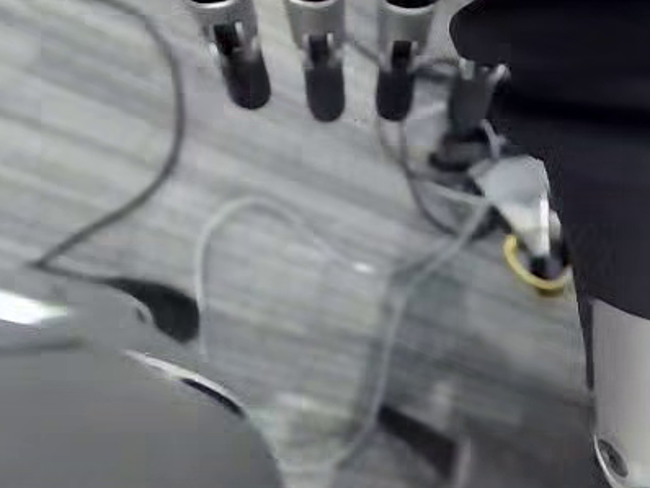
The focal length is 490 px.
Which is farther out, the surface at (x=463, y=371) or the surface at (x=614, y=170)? surface at (x=463, y=371)
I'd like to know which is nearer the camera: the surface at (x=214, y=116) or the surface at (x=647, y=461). surface at (x=647, y=461)
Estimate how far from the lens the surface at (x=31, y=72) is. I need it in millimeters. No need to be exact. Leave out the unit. 575
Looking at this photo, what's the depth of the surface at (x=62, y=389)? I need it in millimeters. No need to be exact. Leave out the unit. 181
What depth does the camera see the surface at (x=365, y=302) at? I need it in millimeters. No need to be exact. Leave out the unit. 702
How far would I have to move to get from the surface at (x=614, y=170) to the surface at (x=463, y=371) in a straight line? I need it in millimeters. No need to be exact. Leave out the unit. 745
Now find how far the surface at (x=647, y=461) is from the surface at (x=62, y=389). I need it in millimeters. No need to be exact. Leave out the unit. 175
